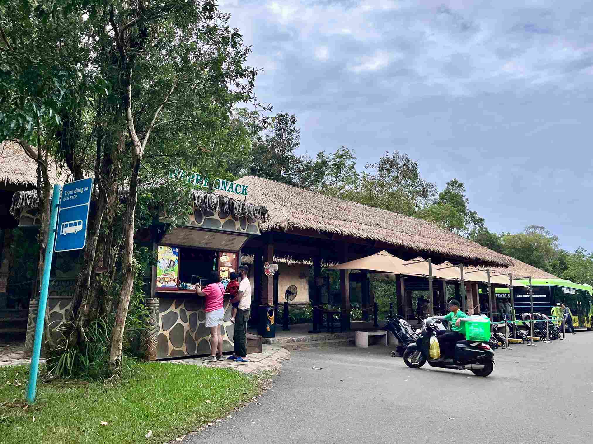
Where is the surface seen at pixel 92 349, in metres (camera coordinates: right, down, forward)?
(-2.42, 1.51, 5.56)

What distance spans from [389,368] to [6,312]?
7963mm

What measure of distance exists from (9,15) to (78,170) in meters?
1.85

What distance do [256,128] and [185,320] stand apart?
11.2 feet

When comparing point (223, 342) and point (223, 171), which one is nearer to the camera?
point (223, 171)

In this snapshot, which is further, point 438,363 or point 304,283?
point 304,283

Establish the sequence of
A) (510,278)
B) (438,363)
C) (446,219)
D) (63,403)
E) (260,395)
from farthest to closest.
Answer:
(446,219) → (510,278) → (438,363) → (260,395) → (63,403)

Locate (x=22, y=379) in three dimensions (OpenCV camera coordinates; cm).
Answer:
(-313, 180, 535)

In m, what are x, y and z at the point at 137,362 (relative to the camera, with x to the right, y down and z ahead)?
(-2.26, 2.00, 6.68)

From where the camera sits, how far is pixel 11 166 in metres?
9.40

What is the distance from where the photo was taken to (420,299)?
17766mm

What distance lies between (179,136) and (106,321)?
2707mm

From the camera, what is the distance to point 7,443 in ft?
11.2

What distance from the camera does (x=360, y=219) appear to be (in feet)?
48.4

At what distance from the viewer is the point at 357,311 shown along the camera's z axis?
617 inches

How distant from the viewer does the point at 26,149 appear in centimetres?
564

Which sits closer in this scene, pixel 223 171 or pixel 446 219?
pixel 223 171

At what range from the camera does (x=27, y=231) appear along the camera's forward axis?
10.1 m

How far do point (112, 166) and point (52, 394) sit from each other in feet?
9.08

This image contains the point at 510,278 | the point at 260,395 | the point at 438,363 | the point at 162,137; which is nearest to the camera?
the point at 260,395

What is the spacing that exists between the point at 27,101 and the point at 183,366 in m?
3.98

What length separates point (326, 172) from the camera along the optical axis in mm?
27469

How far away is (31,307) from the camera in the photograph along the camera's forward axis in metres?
7.24
